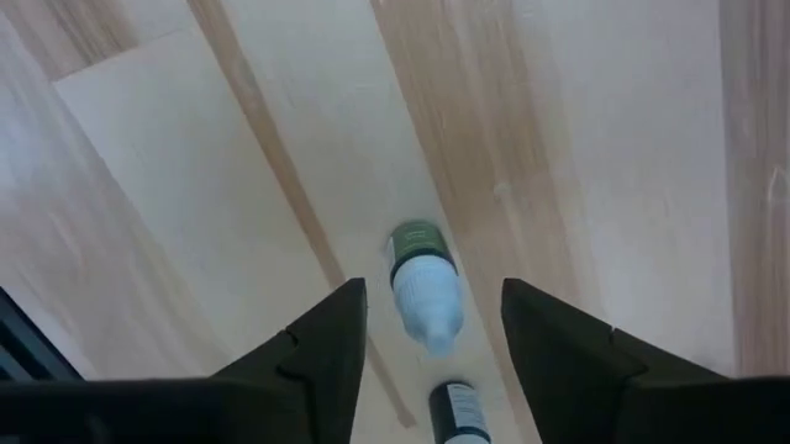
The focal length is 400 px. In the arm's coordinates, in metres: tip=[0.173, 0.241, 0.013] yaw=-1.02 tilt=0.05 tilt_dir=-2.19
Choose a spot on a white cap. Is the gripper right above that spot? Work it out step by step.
White cap: pixel (426, 285)
Spot straight below the gripper: (435, 291)
Error right in the image ≈ -0.003 m
Error up in the image ≈ 0.005 m
Image right, in the arm's axes = (cos(yaw), sin(yaw)) = (cos(-1.02), sin(-1.02)) = (0.523, -0.852)
Image up, in the arm's axes = (-sin(yaw), cos(yaw)) = (0.852, 0.523)
Move = error right × image right + error up × image up = -0.003 × (0.523, -0.852) + 0.005 × (0.852, 0.523) = (0.003, 0.005) m
New position = tip + move = (0.173, 0.241) + (0.003, 0.005) = (0.176, 0.246) m
Distance to move = √(0.003² + 0.005²) = 0.006 m
Lined up (within 0.02 m)? 0.006 < 0.02, so yes
